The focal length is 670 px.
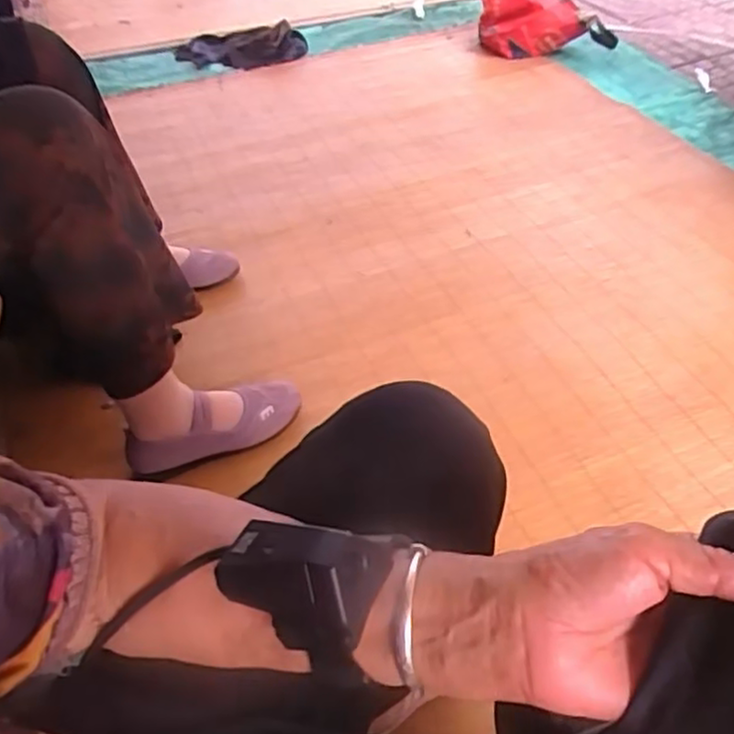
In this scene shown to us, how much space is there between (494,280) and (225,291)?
0.45m

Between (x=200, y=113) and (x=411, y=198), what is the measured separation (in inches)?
24.55

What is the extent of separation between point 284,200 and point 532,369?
2.060 ft

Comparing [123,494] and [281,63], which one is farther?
[281,63]

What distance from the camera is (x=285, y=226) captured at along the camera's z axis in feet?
4.13

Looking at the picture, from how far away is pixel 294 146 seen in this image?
1.46 m

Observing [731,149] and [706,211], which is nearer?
[706,211]

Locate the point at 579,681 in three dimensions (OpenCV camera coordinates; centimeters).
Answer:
(7.9, 11.7, 24.7)

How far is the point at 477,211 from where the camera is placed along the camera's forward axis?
1.26 metres

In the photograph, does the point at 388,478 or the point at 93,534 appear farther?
the point at 388,478

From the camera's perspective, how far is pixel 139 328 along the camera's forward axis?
2.435ft

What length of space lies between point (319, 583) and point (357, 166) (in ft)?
4.09

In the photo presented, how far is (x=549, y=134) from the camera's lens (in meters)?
1.40

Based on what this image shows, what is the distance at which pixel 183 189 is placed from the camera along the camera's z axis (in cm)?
135.2

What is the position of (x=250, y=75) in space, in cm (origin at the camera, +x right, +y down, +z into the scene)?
(-29.7, -74.8, 171.3)

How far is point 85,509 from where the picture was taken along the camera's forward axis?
0.33 m

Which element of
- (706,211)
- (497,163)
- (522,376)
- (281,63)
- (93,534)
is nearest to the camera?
(93,534)

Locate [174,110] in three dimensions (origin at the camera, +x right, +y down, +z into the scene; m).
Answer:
(-0.457, -0.611, 1.595)

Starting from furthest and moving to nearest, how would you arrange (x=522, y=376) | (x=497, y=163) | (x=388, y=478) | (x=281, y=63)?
1. (x=281, y=63)
2. (x=497, y=163)
3. (x=522, y=376)
4. (x=388, y=478)

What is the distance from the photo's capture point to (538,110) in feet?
4.86

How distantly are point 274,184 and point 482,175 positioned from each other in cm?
42.0

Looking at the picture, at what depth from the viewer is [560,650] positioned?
0.813 ft

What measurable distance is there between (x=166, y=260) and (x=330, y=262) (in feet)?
1.43
